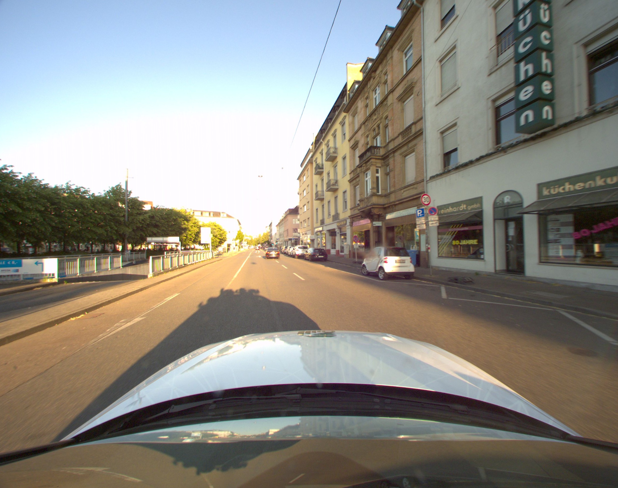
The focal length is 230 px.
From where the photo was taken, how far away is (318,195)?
33.9 meters

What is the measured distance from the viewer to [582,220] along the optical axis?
507 inches

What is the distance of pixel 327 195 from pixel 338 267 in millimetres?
17586

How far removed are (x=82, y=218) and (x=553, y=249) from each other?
3412cm

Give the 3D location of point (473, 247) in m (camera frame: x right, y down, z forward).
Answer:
(9.45, 0.28, 13.61)

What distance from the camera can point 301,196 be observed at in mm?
50737

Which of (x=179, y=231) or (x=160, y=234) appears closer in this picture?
(x=160, y=234)

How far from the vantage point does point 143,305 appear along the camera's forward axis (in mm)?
6651

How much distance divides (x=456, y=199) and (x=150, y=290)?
14579mm

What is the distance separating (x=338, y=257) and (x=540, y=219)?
1963cm

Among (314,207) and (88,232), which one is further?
(314,207)

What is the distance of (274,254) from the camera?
27.2m

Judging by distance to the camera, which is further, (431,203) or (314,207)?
(314,207)

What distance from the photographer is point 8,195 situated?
52.2 feet

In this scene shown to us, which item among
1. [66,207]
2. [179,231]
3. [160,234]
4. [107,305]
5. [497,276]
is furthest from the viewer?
[179,231]

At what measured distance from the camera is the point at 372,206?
17.9m

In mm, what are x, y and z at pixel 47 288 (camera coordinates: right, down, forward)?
(-11522, 1969, 10006)

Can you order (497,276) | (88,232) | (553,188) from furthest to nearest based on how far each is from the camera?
(88,232) > (497,276) > (553,188)

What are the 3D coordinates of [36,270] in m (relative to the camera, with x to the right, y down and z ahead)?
(-12.88, 1.27, 10.77)

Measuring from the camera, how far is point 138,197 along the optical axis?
28950 millimetres

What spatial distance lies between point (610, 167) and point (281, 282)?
1115 centimetres

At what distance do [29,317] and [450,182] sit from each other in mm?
16045

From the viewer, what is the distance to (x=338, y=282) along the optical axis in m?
9.90
